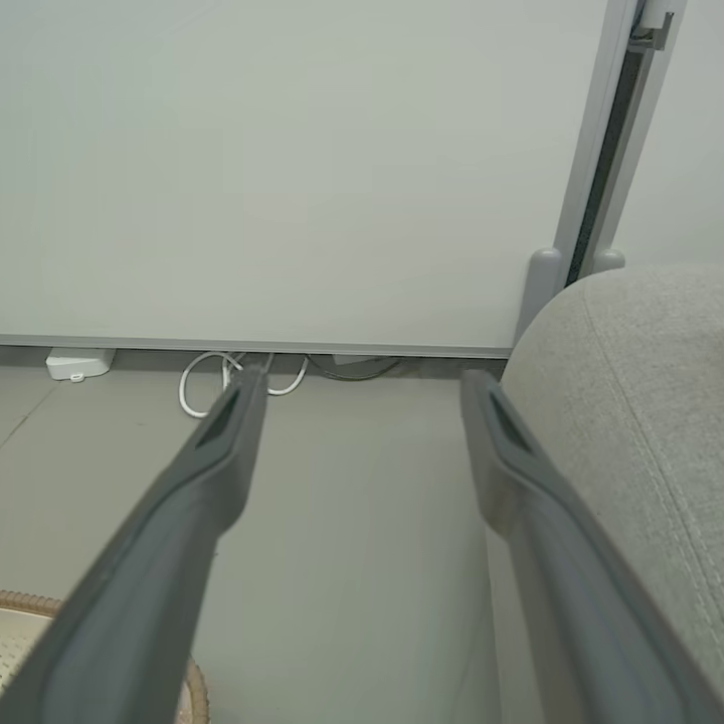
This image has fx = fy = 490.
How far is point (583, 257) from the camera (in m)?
0.65
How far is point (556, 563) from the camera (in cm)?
6.4
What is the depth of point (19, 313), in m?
0.73
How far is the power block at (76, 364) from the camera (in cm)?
74.7
